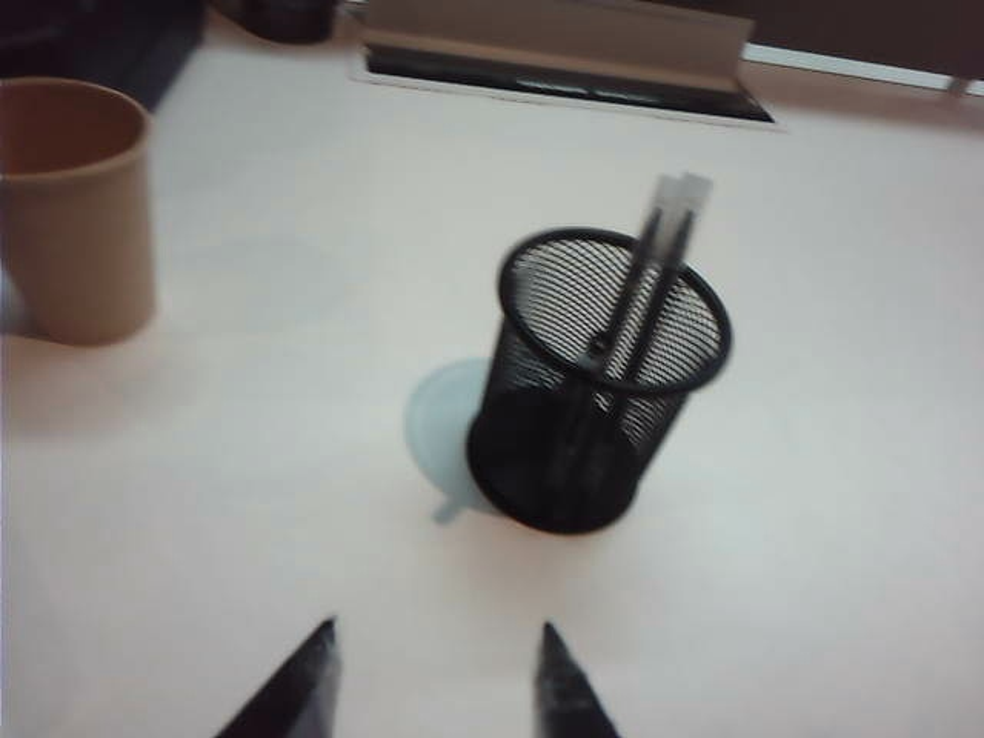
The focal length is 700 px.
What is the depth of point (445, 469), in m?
0.312
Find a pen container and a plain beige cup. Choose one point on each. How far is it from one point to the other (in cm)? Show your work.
Pen container: at (569, 426), depth: about 25.7 cm
Plain beige cup: at (73, 137), depth: about 30.1 cm
Difference across the image: about 24.2 cm
Depth difference = 30.1 - 25.7 = 4.4 cm
Straight-line distance = sqrt(difference across the image^2 + depth difference^2) = sqrt(24.2^2 + 4.4^2) = 24.6 cm
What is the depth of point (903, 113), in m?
0.749
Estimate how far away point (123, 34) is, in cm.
39.2
